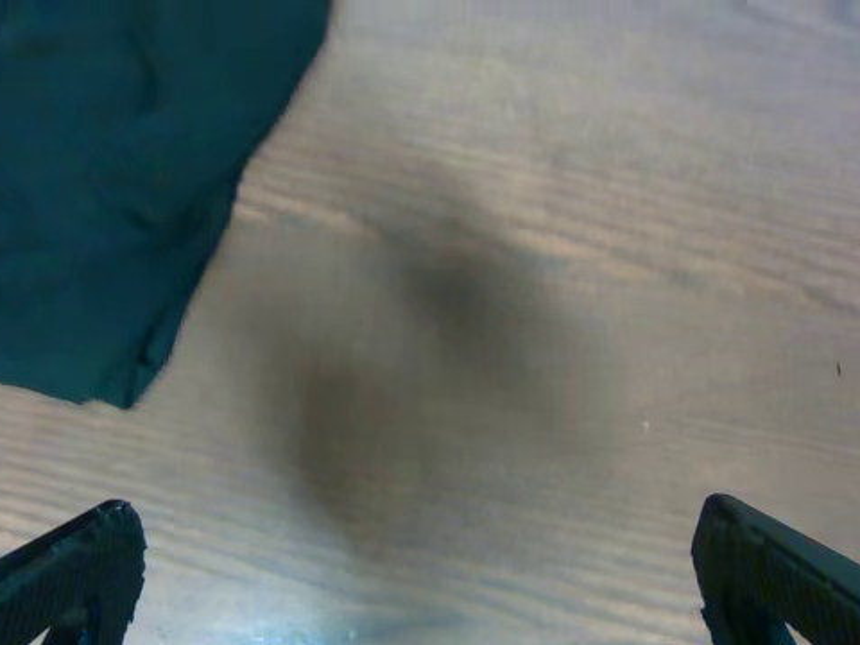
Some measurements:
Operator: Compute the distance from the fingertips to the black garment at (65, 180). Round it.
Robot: about 0.27 m
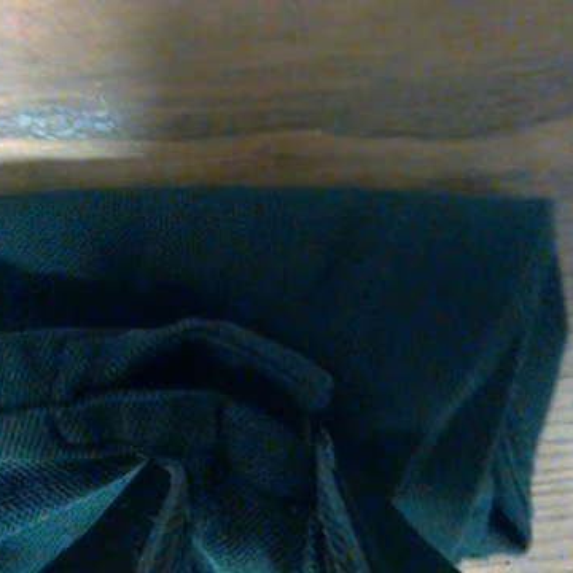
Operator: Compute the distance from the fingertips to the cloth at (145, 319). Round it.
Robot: about 0.03 m
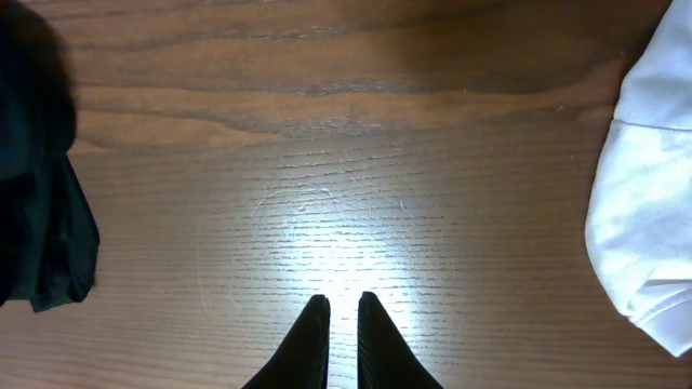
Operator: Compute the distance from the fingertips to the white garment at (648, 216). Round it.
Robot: about 0.15 m
